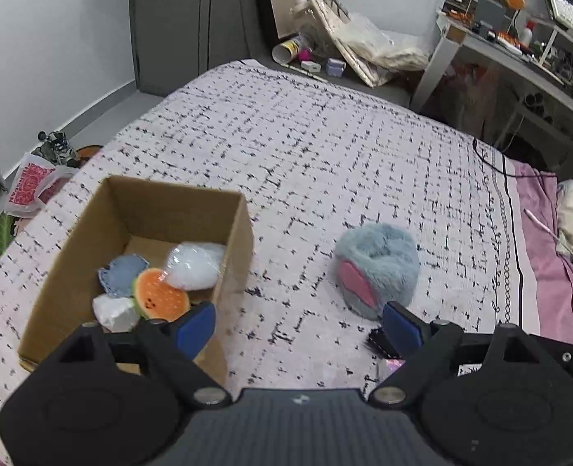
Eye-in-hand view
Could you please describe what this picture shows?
A black gripper reaches over a speckled white table that holds an open brown box with several soft-looking items inside, a blue and pink item, and a few smaller things, with clutter in the background.

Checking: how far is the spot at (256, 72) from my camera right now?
63.7 centimetres

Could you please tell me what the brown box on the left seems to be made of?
It seems to be made of cardboard.

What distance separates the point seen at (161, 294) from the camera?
26.5 centimetres

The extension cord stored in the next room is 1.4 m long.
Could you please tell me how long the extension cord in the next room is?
1.4 m

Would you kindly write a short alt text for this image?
A black gripper above a speckled table with an open box and a blue and pink item.

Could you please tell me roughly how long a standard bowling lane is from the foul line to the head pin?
About 18.3 m (60 feet)

